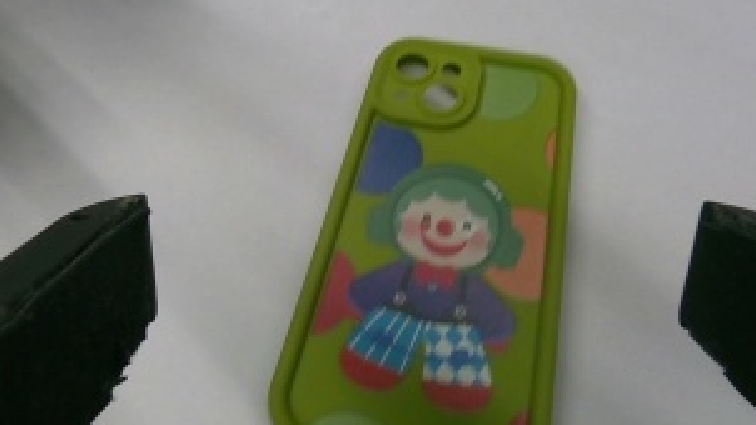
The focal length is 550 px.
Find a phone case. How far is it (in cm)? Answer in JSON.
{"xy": [411, 388], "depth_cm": 14.8}
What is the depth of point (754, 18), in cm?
22.3
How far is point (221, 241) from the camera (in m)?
0.19
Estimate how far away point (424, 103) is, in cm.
19.8
